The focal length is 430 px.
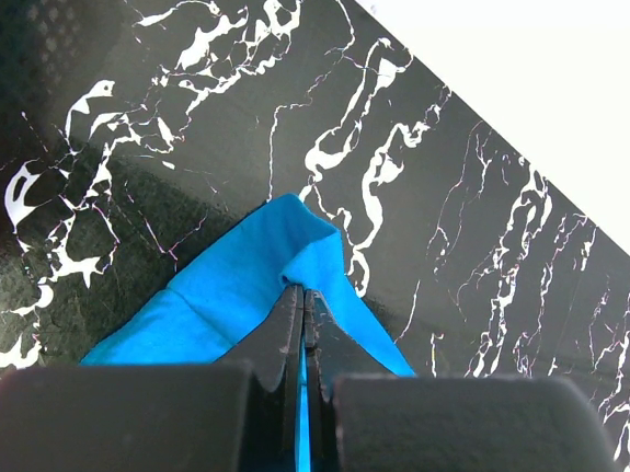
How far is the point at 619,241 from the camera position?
1.283 feet

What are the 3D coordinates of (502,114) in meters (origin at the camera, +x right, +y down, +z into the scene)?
(0.140, -0.091, 0.322)

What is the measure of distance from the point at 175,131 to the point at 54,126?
5.3 cm

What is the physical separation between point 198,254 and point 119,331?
0.172 ft

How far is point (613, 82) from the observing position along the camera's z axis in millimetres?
355

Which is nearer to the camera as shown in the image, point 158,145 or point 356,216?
point 158,145

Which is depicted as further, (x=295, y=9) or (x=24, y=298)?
(x=295, y=9)

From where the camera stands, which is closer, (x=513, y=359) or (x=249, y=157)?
(x=249, y=157)

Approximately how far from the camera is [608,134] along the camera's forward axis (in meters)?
0.367

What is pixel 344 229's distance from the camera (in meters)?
0.259

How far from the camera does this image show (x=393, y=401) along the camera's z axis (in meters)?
0.032

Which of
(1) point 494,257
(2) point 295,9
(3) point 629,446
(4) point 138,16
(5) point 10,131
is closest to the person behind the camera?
(5) point 10,131

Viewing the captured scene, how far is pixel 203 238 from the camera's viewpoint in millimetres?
221

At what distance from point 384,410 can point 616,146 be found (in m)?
0.437

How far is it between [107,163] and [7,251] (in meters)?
0.057

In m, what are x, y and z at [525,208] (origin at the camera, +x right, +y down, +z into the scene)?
(0.164, -0.021, 0.334)

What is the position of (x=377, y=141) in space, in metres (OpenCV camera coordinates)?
(0.039, -0.059, 0.271)

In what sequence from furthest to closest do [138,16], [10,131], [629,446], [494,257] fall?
[629,446] → [494,257] → [138,16] → [10,131]

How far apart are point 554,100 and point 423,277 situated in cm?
18.9

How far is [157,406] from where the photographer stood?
31 millimetres

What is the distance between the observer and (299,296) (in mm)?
136

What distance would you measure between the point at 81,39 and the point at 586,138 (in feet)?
1.227

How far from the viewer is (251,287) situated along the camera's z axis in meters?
0.218
